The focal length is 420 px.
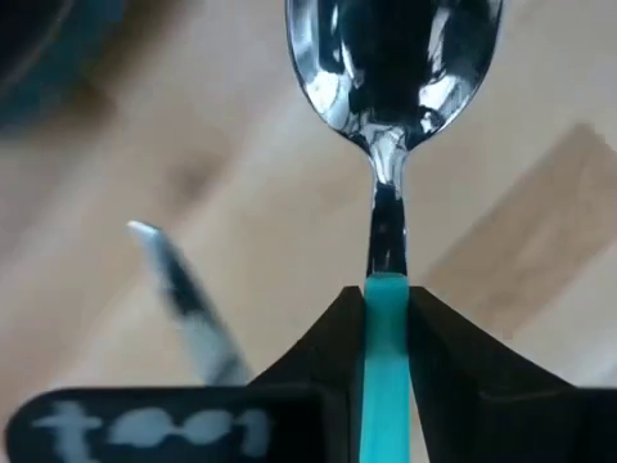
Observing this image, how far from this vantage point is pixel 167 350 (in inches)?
7.44

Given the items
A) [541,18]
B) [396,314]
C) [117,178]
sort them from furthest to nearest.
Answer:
1. [117,178]
2. [541,18]
3. [396,314]

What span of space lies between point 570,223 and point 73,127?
0.659 ft

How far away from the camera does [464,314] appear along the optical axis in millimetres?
170

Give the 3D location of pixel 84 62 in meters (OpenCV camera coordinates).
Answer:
(-0.076, -0.058, 0.150)

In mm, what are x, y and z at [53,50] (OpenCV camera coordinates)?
(-86, -61, 149)

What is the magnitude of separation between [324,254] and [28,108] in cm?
11.6

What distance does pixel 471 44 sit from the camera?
9.5 cm

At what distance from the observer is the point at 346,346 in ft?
0.235

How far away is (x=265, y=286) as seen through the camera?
0.178 m

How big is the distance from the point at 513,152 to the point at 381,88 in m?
0.086

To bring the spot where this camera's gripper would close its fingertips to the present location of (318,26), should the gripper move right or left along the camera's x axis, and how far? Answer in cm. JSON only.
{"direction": "left", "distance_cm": 1.9}

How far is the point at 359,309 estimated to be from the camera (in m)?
0.090

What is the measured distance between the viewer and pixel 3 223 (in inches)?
7.28

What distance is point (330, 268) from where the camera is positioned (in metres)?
0.173

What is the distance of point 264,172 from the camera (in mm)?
168

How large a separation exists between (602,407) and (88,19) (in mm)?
172

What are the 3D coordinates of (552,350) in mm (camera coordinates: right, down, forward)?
(105, 52, 169)

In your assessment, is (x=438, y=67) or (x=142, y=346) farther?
(x=142, y=346)

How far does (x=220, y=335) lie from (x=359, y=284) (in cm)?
6.4

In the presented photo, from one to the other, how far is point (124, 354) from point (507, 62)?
0.199 m

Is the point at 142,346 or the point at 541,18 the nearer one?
the point at 541,18

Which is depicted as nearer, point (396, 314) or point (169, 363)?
point (396, 314)

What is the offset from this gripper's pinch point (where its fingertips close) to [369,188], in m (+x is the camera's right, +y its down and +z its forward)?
(0.003, -0.037, 0.056)

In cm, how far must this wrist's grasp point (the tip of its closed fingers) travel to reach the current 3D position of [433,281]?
6.8

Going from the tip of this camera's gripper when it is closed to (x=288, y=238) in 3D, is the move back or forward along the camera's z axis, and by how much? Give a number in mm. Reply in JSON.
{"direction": "forward", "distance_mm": 65}

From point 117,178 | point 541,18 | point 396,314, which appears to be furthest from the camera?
point 117,178
